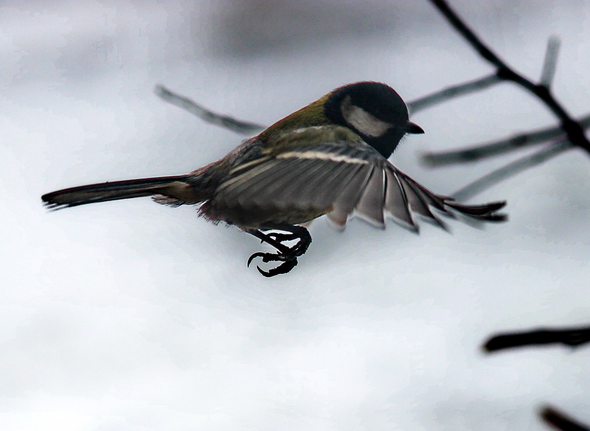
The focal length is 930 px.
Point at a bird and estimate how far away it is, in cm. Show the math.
Position in the image: (303, 176)
Edges: (44, 205), (505, 201)
Span in the image = √((505 − 44)² + (205 − 201)²) = 461 px
True span ≈ 15.8 cm
Depth = focal length × true span / span in the image = 930 × 15.8 / 461 = 31.9 cm
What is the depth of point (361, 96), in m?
0.354
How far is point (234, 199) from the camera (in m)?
0.306
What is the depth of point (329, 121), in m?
0.363
